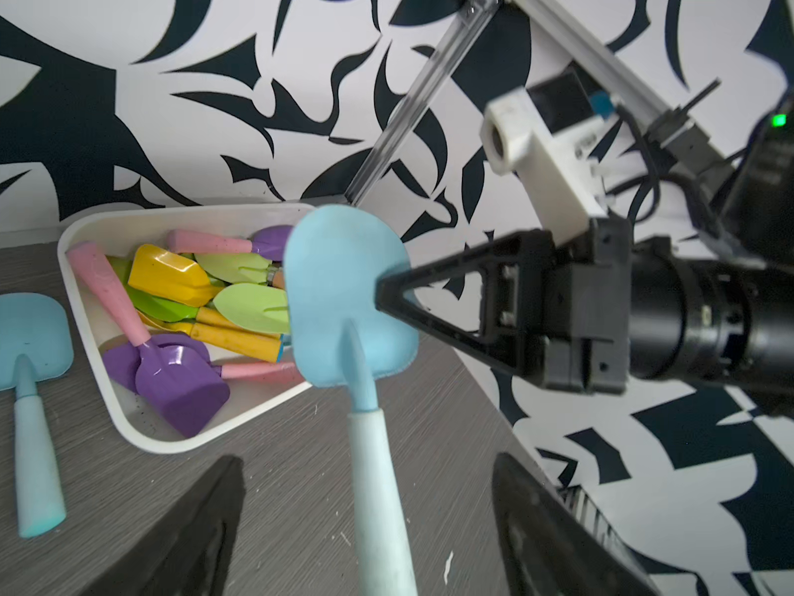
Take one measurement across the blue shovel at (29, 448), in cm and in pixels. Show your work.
Physical span: about 20.3 cm
Opposite edges: (6, 294), (43, 532)
Span in pixels = sqrt((43 - 6)^2 + (532 - 294)^2) = 241 px
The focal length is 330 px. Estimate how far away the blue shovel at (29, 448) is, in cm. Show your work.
Depth = focal length * physical span / span in pixels = 330 * 20.3 / 241 = 27.8 cm
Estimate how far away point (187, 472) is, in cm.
33.1
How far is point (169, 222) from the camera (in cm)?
39.9
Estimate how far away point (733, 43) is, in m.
0.405
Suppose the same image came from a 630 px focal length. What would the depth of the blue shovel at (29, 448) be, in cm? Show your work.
Depth = focal length * physical span / span in pixels = 630 * 20.3 / 241 = 53.1 cm
